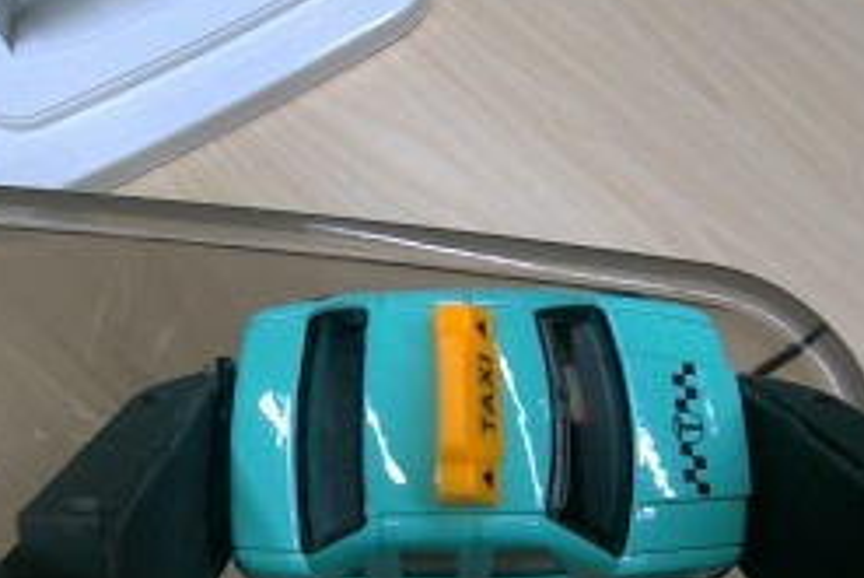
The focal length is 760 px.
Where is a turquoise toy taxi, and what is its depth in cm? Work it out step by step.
Pixel: (484, 439)
Edge pixels: (232, 453), (746, 453)
Apparent size = 746 − 232 = 514 px
Physical size ≈ 5.8 cm
Depth = focal length × physical size / apparent size = 760 × 5.8 / 514 = 8.6 cm
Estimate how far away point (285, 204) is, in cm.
31.1
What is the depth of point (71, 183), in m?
0.30
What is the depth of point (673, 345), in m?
0.09
